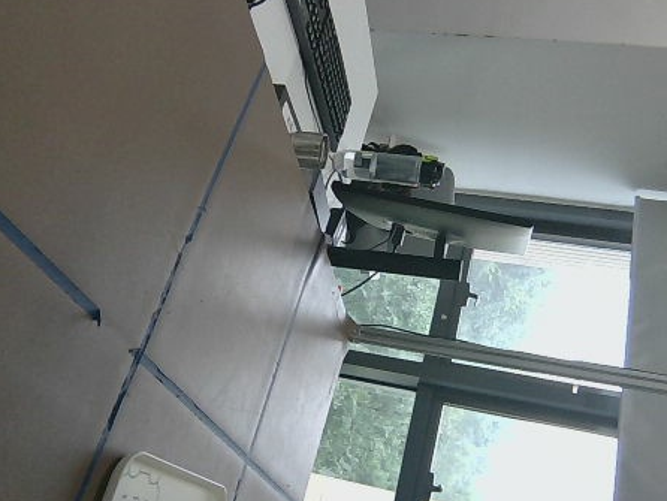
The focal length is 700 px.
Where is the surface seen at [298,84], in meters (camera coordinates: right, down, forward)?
(-0.063, -0.300, 1.266)

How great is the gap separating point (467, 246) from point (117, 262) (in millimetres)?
812

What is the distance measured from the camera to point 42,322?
52.2 cm

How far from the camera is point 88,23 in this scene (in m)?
0.531

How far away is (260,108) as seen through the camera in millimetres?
877

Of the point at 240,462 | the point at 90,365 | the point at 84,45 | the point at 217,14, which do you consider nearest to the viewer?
the point at 84,45

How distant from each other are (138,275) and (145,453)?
7.04 inches

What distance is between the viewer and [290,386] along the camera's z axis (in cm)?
115.5

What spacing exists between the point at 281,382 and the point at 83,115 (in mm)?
660

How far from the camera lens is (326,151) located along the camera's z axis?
1.104m

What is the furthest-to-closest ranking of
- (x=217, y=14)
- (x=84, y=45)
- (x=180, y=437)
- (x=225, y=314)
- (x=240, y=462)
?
(x=240, y=462) → (x=225, y=314) → (x=180, y=437) → (x=217, y=14) → (x=84, y=45)

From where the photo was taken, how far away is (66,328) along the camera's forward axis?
551 mm

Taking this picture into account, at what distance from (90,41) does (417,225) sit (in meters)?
0.770

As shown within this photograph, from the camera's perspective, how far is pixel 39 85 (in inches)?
19.27

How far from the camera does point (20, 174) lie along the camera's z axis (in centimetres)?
48.0

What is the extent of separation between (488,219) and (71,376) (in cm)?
69.3

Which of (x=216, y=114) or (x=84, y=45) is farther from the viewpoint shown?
(x=216, y=114)

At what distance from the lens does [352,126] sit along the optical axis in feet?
5.458

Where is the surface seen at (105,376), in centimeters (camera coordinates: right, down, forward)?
(-20.2, 11.2, 61.4)

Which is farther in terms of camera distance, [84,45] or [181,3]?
[181,3]

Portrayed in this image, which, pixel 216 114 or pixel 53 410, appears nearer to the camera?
pixel 53 410

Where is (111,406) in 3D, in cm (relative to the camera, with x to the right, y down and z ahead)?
(-20.3, 14.2, 63.1)

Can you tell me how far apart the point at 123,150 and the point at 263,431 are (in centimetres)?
58.3
